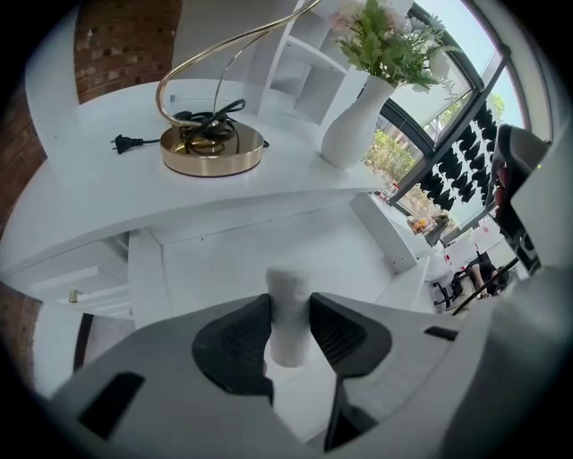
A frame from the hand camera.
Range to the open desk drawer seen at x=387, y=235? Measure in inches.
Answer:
approx. 14.2 in
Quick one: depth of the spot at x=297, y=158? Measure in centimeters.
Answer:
approx. 23.9 cm
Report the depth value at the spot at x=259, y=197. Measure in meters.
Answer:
approx. 0.154 m
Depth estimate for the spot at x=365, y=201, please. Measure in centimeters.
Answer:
approx. 40.1 cm
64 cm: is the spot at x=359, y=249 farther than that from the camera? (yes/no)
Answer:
no
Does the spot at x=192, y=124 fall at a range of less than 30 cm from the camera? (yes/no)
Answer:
yes
